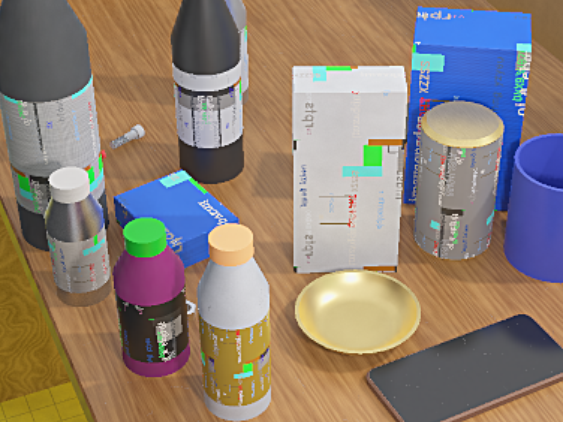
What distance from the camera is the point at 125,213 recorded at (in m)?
1.06

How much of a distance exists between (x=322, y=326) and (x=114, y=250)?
20.3 centimetres

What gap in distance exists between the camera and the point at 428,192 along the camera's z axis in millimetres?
1002

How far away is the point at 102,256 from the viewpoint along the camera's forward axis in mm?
978

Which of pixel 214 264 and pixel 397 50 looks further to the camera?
pixel 397 50

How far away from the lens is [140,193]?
1.07m

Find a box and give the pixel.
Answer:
[177, 211]

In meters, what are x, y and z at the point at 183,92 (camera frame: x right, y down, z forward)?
(-0.086, -0.104, 1.077)

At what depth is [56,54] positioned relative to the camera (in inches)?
37.06

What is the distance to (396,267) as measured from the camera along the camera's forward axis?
102.0cm

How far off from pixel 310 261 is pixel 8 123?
26.9cm

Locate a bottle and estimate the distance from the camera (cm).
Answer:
(234, 326), 83.7 cm

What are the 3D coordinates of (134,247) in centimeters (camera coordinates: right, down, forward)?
(-10.4, 2.6, 86.9)

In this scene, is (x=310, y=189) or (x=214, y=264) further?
(x=310, y=189)

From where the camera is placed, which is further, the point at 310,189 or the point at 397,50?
the point at 397,50

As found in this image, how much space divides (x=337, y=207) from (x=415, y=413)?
0.19 m

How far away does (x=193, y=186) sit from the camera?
42.37 inches

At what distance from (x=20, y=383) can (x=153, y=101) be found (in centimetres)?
109.3

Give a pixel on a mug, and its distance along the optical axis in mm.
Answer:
[560,219], 972 mm

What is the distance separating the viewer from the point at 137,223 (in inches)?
34.75
